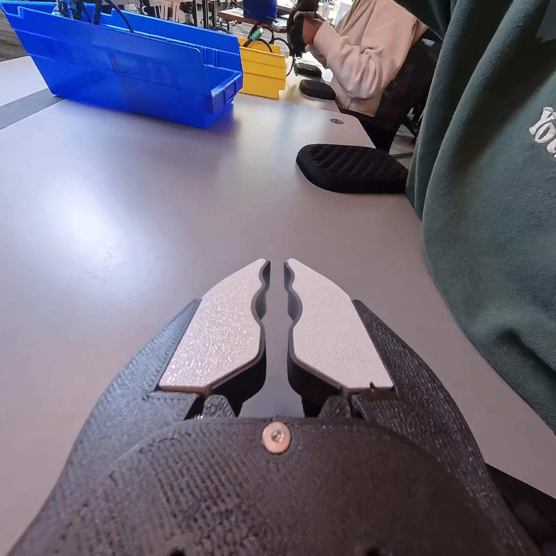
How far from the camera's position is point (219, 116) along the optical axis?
1.495ft

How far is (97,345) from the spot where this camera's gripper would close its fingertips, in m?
0.130

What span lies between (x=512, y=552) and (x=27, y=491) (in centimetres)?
17.8

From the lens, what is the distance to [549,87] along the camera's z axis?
0.575 ft

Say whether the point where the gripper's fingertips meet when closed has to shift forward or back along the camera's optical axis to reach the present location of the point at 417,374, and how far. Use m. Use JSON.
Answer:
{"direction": "back", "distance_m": 0.077}

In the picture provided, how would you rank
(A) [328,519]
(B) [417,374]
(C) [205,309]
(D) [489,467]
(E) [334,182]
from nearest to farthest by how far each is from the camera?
(A) [328,519], (B) [417,374], (C) [205,309], (D) [489,467], (E) [334,182]

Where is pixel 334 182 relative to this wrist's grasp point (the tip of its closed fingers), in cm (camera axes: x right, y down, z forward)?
(7.9, -12.4, 18.3)

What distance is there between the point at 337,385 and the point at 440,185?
0.279m

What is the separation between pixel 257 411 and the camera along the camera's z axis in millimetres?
144

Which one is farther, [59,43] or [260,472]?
[59,43]

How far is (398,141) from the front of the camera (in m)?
2.935

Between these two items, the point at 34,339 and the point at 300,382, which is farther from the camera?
the point at 34,339

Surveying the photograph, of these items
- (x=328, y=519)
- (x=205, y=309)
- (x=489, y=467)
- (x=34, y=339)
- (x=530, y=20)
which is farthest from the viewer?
(x=530, y=20)

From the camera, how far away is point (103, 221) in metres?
0.226

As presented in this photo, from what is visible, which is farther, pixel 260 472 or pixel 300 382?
pixel 300 382

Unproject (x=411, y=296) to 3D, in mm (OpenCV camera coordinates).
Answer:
(130, 18, 227)

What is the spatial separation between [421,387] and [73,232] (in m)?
0.278

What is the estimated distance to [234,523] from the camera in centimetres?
3.9

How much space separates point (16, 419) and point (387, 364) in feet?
0.611

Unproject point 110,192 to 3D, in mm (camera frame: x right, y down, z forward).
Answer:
(-185, -94, 257)

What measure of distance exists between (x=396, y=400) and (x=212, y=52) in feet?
2.127

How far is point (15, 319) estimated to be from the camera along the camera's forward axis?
156mm

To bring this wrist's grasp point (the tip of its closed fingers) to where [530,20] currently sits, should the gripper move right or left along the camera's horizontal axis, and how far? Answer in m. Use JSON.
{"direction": "right", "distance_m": 0.186}

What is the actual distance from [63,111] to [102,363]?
0.447 metres

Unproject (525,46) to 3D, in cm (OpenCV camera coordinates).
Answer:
(18.9, -17.7, 17.8)

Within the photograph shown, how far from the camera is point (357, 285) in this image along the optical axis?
22.5 centimetres

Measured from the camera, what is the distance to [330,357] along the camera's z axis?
0.072 meters
